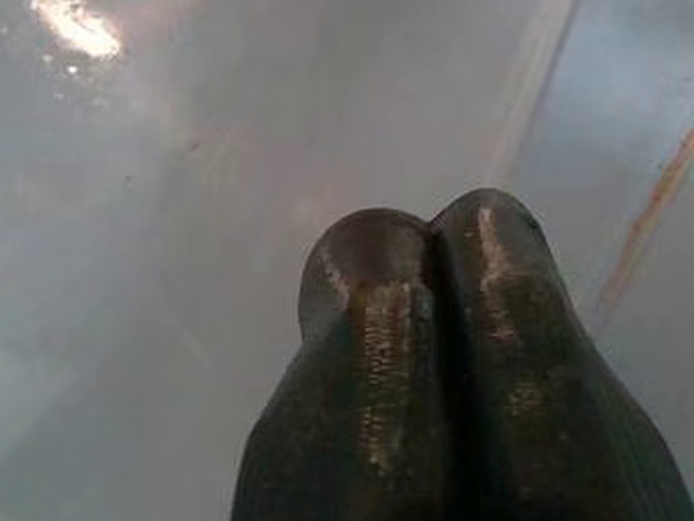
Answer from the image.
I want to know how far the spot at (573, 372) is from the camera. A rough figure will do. Its depth is about 6 centimeters.
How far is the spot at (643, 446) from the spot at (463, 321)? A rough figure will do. Somewhere around 2 centimeters.
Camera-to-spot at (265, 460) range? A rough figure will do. About 6 centimeters from the camera.
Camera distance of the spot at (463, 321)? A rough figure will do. Roughly 7 centimeters from the viewpoint.
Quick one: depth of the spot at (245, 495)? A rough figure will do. Estimated at 6 centimeters.
